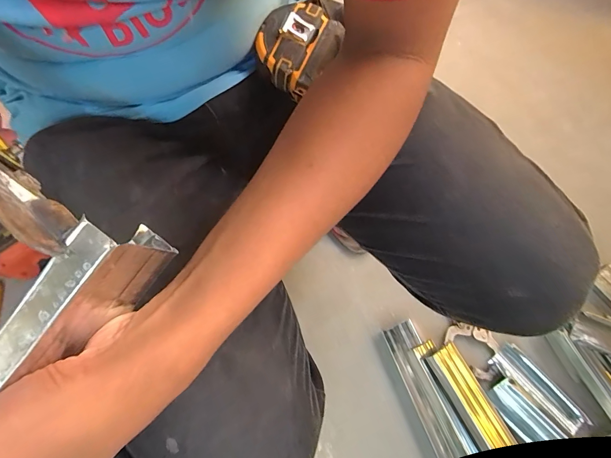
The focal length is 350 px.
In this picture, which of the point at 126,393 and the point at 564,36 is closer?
the point at 126,393

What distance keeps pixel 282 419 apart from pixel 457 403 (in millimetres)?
360

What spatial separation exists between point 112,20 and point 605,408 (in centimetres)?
69.7

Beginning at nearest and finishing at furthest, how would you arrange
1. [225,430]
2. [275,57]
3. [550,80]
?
1. [225,430]
2. [275,57]
3. [550,80]

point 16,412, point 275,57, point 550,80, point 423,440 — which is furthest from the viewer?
point 550,80

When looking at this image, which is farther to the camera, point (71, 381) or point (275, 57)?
point (275, 57)

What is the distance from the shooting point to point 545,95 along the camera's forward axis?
2.337 ft

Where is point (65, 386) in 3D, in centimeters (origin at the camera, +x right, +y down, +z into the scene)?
(-9.9, 6.5, 14.2)

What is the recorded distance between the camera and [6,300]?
1.930ft

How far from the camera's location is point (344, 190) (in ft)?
0.686

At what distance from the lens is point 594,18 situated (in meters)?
0.754

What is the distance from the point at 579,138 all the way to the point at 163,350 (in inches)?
32.74

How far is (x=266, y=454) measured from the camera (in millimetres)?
205

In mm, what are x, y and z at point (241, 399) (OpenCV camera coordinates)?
(-40, 105, 213)

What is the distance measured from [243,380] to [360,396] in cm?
35.7

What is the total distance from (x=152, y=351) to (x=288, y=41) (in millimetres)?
266

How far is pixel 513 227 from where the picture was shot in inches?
9.78

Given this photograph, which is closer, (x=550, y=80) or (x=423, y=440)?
(x=423, y=440)

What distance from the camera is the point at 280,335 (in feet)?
0.825

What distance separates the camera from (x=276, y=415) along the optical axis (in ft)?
0.711

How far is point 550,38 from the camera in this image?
2.536 feet

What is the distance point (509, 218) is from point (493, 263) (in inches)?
1.40

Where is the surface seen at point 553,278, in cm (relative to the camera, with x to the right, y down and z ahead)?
(17.3, 3.5, 24.2)
